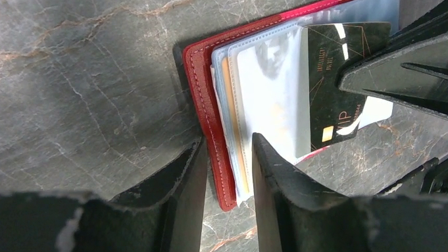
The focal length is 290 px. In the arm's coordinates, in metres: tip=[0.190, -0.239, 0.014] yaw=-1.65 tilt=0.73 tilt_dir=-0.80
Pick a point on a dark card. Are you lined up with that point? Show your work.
Dark card: pixel (333, 76)
Going straight down, the gripper lands at: (228, 140)
Gap right in the image ~ 0.072 m
Gap up in the image ~ 0.025 m
Image right, in the arm's axes = (cos(yaw), sin(yaw)) = (cos(-1.65), sin(-1.65)) = (-0.079, -0.997)
Image up, in the arm's axes = (-sin(yaw), cos(yaw)) = (0.997, -0.079)
Move = gap right * image right + gap up * image up = 0.072 * (-0.079, -0.997) + 0.025 * (0.997, -0.079) = (0.019, -0.074) m
Goal = tip + move = (0.190, -0.239) + (0.019, -0.074) = (0.209, -0.313) m
Distance to move = sqrt(0.019**2 + (-0.074)**2) = 0.076 m
Lined up (within 0.02 m)? 0.076 >= 0.02, so no
